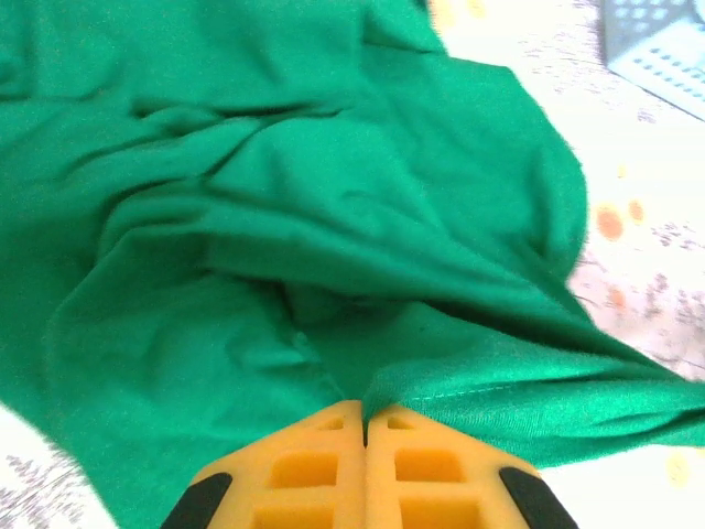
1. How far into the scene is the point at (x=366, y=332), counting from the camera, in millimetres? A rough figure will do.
approximately 199 mm
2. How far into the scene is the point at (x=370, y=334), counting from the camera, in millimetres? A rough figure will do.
approximately 197 mm
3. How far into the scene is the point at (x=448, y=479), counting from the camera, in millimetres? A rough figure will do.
approximately 72 mm
